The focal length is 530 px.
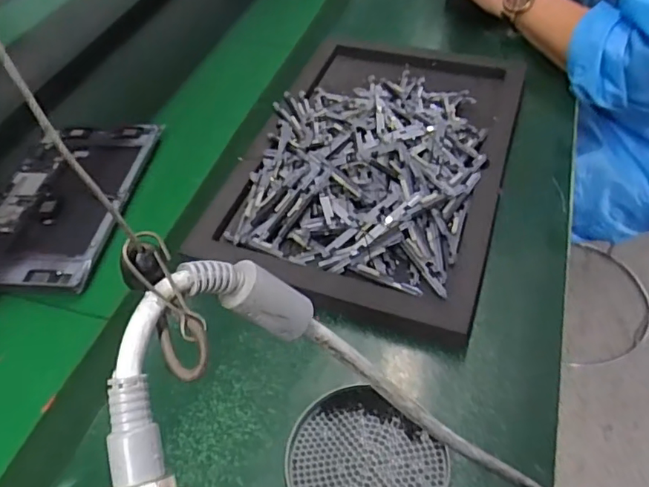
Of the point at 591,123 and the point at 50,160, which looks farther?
the point at 591,123

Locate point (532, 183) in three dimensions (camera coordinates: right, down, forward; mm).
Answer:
(222, -64, 570)

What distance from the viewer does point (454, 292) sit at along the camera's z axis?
0.462m

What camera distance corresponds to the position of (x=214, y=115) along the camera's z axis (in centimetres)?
70.5

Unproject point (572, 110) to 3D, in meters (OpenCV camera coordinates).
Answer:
(0.297, -0.160, 0.639)

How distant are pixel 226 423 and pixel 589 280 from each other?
3.762 ft

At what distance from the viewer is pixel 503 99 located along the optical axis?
0.625 meters

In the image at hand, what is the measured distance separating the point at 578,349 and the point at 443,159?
92.7cm

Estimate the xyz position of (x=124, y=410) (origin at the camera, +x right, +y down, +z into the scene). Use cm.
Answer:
(-6.3, 5.2, 16.7)

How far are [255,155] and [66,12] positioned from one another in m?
0.625

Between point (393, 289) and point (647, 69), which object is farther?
point (647, 69)

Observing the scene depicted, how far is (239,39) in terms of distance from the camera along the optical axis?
81.5cm

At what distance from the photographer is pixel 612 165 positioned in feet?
2.432

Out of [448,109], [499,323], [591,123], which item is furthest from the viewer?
[591,123]

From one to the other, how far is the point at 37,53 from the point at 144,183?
0.493m

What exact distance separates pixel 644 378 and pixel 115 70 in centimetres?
116.6

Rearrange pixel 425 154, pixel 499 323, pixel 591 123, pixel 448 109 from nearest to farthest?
pixel 499 323 < pixel 425 154 < pixel 448 109 < pixel 591 123

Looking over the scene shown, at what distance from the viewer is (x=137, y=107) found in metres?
0.781

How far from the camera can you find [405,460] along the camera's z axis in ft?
1.268

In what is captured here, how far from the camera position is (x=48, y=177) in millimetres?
633

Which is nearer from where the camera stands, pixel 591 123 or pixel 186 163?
pixel 186 163

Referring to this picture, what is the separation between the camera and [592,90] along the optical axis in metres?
0.627

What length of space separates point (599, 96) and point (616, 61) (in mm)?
47
